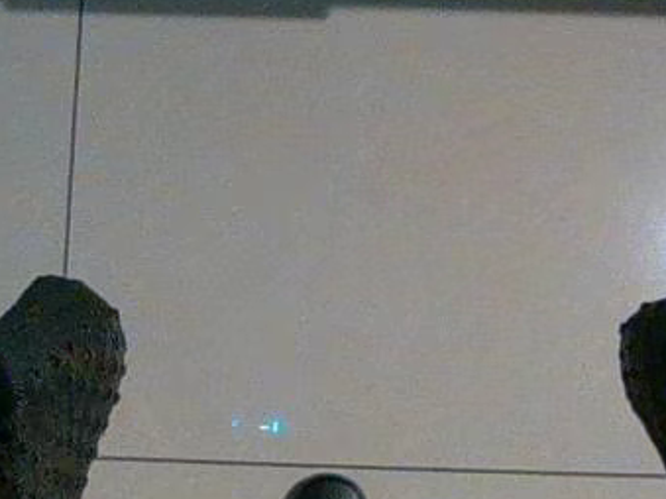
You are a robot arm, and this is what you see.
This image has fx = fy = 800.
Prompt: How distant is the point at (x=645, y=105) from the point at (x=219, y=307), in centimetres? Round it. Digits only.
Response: 38

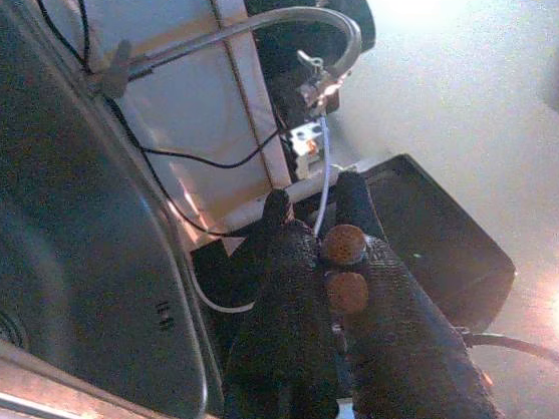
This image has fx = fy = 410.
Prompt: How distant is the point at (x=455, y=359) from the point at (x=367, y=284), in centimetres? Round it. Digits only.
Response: 2

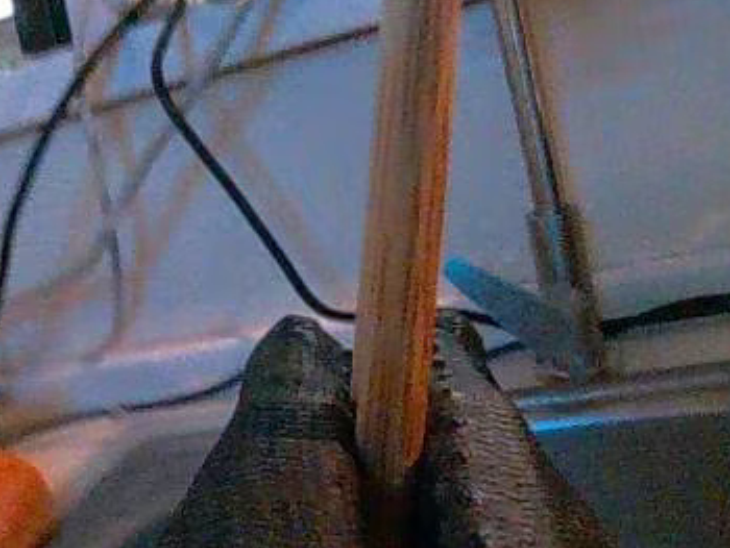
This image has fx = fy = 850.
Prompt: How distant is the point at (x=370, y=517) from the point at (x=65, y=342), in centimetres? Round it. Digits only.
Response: 51

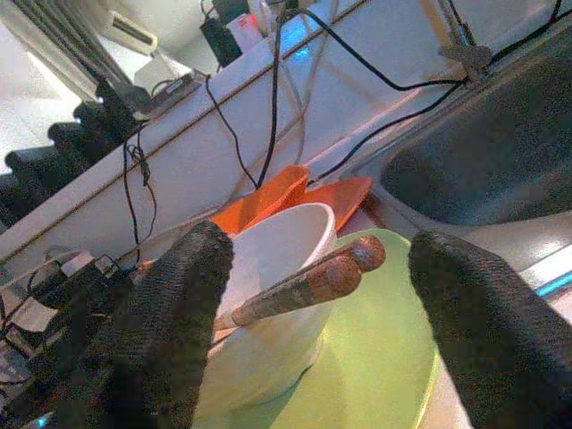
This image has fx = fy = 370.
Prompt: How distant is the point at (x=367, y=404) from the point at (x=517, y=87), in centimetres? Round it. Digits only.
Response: 51

